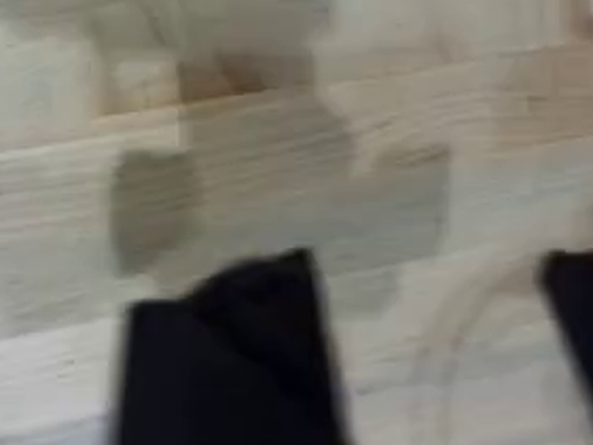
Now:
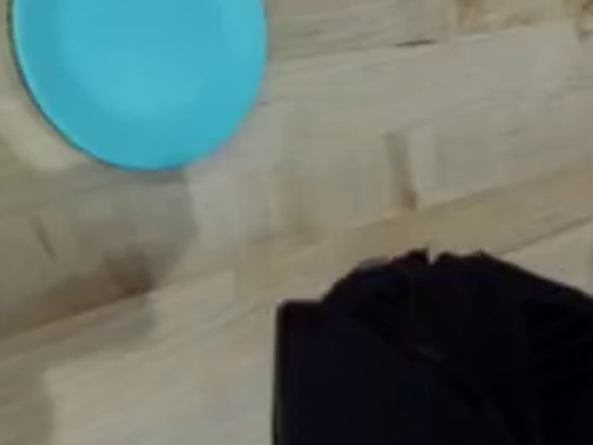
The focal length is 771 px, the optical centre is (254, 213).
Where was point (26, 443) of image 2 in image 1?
[135, 216]
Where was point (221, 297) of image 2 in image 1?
[339, 108]
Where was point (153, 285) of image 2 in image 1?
[266, 85]
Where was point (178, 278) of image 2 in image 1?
[293, 82]
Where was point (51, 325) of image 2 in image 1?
[161, 109]
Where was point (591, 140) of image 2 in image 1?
out of view
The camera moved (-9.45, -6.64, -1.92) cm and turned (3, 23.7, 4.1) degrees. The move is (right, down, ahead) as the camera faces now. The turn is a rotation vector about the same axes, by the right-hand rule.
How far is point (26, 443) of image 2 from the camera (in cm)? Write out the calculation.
In image 1: (135, 216)
Lens distortion: small
With the camera's turn undone = (135, 216) rotated by (-3, -23.7, -4.1) degrees = (-235, 284)
Disparity in x = -235 - 26 = -261 px
Pixels from centre = -235 - 254 = -489 px
Depth = (focal length * move right - pixels from centre * move ahead) / disparity = (771 * (-9.45) - (-489) * (-1.92)) / (-261) = (-7285.95 - 938.88) / (-261) = -8224.83 / (-261) = 31.5 cm
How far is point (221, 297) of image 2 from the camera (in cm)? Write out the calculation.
In image 1: (339, 108)
Lens distortion: small
With the camera's turn undone = (339, 108) rotated by (-3, -23.7, -4.1) degrees = (6, 152)
Disparity in x = 6 - 221 = -215 px
Pixels from centre = 6 - 254 = -248 px
Depth = (focal length * move right - pixels from centre * move ahead) / disparity = (771 * (-9.45) - (-248) * (-1.92)) / (-215) = (-7285.95 - 476.16) / (-215) = -7762.11 / (-215) = 36.1 cm
